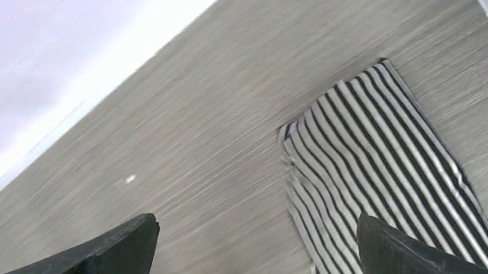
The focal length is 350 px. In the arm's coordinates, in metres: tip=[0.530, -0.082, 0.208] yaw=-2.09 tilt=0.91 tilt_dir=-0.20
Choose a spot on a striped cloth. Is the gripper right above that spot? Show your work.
Striped cloth: pixel (362, 152)
Where the gripper would land: (335, 194)
Error right in the image: about 0.026 m
Error up in the image: about 0.039 m
Image right, in the arm's axes = (cos(yaw), sin(yaw)) = (cos(-2.09), sin(-2.09)) = (-0.496, -0.868)
Image up, in the arm's axes = (-sin(yaw), cos(yaw)) = (0.868, -0.496)
Move = error right * image right + error up * image up = 0.026 * (-0.496, -0.868) + 0.039 * (0.868, -0.496) = (0.021, -0.042) m
Target = tip + move = (0.530, -0.082) + (0.021, -0.042) = (0.551, -0.124) m
Distance to move = sqrt(0.021^2 + (-0.042)^2) = 0.047 m
Lined up (within 0.02 m)? 0.047 >= 0.02, so no
